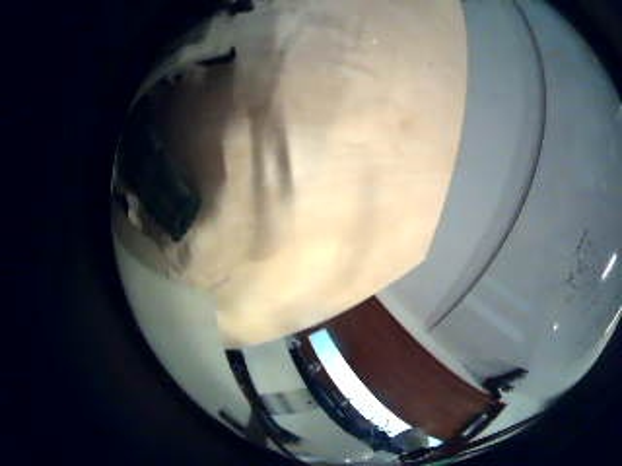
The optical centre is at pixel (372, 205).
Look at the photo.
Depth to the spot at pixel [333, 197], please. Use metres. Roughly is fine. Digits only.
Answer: 0.11
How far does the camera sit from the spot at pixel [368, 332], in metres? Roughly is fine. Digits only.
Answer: 1.08
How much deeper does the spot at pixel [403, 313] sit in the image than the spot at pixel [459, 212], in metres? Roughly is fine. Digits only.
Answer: 0.50
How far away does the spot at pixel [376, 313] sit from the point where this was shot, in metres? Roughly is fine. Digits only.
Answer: 1.27
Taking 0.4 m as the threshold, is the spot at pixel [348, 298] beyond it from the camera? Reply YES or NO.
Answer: NO
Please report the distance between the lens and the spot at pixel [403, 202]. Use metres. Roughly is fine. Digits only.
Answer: 0.17
